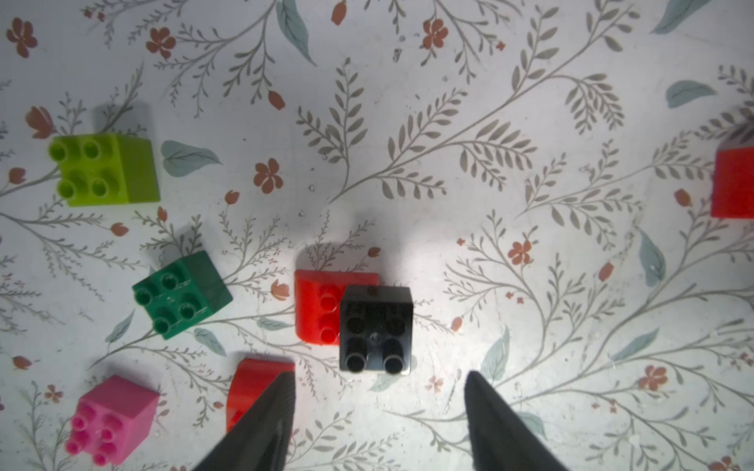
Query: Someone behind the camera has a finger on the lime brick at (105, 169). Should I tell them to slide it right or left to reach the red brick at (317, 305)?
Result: Right.
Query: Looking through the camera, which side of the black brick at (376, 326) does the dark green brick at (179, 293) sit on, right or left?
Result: Left.
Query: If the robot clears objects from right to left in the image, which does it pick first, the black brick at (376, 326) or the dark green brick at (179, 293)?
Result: The black brick.
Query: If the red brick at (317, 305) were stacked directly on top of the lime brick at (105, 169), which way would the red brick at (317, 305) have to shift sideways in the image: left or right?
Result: Left.
